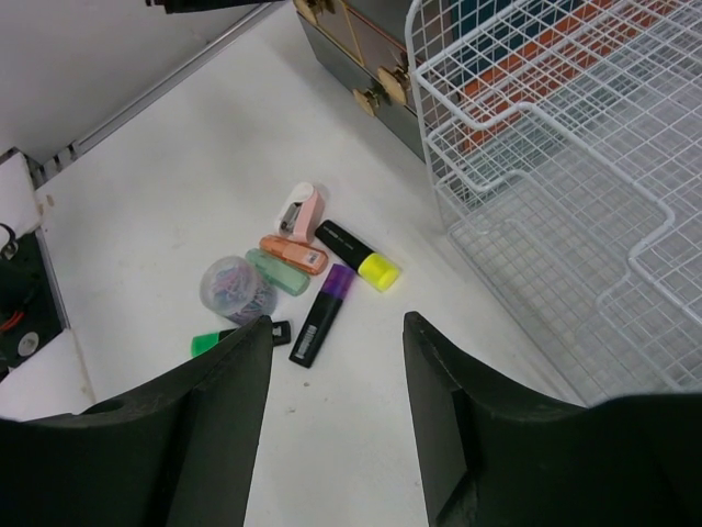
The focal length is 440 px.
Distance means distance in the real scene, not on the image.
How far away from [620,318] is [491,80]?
21.7cm

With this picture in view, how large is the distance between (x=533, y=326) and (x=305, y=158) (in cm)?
32.3

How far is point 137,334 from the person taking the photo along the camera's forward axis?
1.598 ft

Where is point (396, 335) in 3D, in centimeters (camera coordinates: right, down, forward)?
(4.0, 6.3, 40.1)

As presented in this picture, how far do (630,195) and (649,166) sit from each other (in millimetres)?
35

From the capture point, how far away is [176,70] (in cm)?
74.9

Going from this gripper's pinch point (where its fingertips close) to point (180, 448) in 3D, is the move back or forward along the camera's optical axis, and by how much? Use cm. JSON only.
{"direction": "back", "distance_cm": 8.0}

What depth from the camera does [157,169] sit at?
1.976ft

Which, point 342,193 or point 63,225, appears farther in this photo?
point 63,225

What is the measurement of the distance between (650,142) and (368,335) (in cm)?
32.3

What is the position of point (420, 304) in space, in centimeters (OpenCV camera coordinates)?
(6.3, 3.5, 40.8)

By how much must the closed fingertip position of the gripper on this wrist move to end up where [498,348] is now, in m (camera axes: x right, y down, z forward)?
(0.129, 0.051, 0.221)

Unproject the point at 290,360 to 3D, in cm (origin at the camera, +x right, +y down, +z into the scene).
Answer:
(-6.1, 9.1, 42.0)

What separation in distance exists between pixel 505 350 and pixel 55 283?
21.85 inches

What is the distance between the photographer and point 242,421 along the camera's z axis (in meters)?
0.107

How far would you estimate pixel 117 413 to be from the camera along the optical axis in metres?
0.067

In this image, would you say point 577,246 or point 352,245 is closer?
point 577,246

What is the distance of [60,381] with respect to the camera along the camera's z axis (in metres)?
0.487

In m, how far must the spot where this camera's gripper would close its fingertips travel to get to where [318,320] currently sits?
0.270

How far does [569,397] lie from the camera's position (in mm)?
339

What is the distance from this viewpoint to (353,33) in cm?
40.8

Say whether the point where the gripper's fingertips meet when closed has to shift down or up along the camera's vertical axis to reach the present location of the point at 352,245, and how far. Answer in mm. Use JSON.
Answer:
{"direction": "up", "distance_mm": 41}

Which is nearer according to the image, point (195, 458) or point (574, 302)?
point (195, 458)

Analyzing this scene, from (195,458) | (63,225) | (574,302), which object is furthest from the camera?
(63,225)

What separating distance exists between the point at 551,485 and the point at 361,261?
0.382 meters

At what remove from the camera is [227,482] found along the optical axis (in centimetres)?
9.4

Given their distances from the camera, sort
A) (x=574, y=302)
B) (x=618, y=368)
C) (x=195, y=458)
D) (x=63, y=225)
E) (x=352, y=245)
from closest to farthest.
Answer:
(x=195, y=458) < (x=618, y=368) < (x=574, y=302) < (x=352, y=245) < (x=63, y=225)
